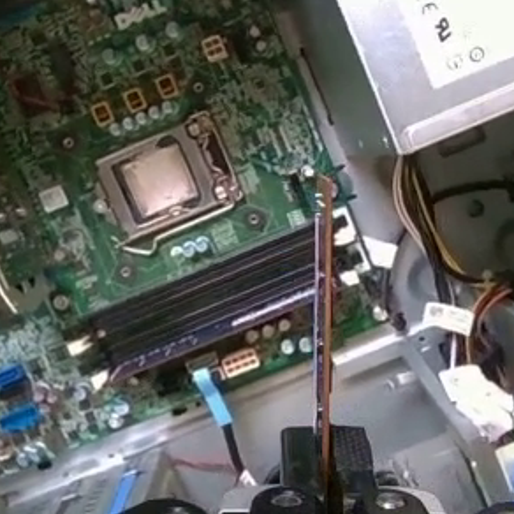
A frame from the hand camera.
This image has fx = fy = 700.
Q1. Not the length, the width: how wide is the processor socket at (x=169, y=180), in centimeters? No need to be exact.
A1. ~7 cm.

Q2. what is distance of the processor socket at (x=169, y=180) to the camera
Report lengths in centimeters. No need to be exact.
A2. ~37 cm.

